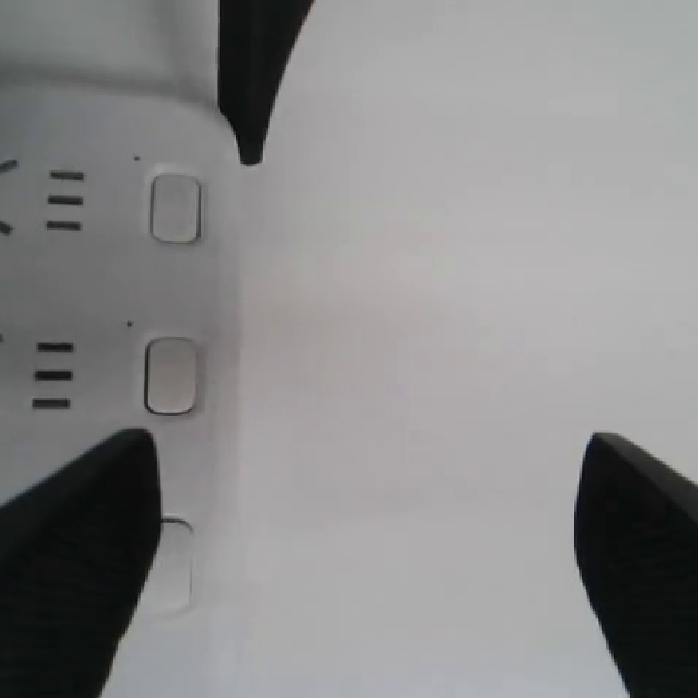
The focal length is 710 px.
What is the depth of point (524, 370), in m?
0.22
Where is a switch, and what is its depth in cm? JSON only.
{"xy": [176, 192], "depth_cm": 17.8}
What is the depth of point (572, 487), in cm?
10.8
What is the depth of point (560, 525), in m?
0.11
